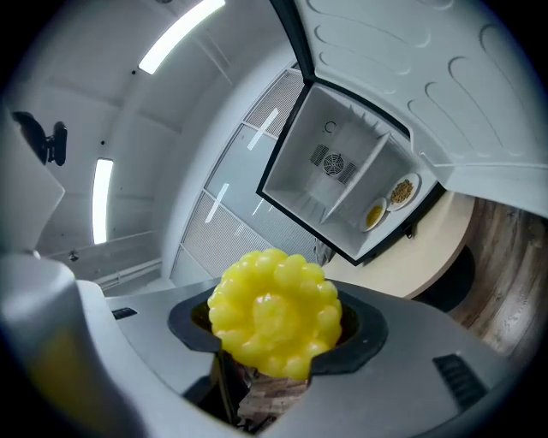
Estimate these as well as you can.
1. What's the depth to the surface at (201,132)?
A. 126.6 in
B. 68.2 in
B. 68.2 in
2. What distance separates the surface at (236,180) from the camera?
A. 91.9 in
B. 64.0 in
B. 64.0 in
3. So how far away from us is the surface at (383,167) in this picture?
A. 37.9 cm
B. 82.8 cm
A. 37.9 cm
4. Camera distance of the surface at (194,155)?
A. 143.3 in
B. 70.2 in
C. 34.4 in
B. 70.2 in
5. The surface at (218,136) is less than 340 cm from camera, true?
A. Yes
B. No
A. Yes
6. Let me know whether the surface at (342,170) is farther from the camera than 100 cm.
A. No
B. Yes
A. No
